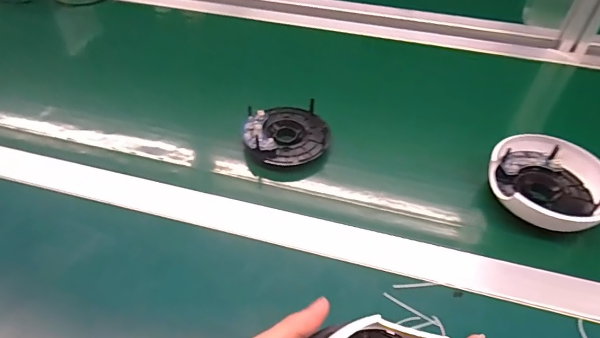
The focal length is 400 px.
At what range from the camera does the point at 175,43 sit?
3.793 ft

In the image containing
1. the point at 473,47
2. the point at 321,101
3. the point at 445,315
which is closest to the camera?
the point at 445,315

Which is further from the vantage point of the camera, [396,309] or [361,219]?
[361,219]

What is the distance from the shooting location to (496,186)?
1.374 feet

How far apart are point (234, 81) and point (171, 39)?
0.23m

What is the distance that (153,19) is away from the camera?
1082 millimetres

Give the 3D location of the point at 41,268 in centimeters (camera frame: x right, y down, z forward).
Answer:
(-23.6, 9.0, 36.6)

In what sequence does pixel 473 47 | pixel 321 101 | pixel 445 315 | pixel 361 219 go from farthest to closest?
1. pixel 321 101
2. pixel 473 47
3. pixel 361 219
4. pixel 445 315

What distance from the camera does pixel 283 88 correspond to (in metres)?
1.32

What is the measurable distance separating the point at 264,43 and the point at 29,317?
1031 millimetres

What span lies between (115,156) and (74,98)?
2.340 ft

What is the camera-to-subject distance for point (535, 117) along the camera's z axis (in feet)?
2.55

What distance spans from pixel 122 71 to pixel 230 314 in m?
0.95

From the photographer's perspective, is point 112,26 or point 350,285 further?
point 112,26

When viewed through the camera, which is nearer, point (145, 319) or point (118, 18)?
point (145, 319)

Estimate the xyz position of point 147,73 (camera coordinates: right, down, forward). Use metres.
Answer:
(-0.441, -0.276, 1.163)

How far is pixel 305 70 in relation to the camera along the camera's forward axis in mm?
1276

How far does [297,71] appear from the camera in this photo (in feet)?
4.20

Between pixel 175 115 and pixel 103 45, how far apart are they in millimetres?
322

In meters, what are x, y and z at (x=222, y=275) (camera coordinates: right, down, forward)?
(-0.071, 0.097, 0.367)

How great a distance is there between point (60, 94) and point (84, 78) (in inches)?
2.79

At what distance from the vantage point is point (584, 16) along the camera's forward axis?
24.91 inches

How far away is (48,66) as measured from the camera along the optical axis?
3.177ft
